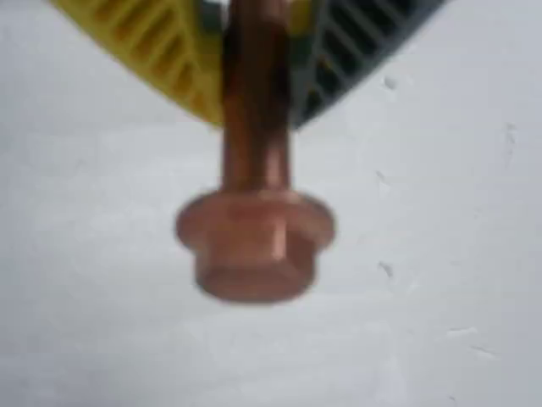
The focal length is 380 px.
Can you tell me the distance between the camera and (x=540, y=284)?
223 mm

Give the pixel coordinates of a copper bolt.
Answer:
(254, 229)
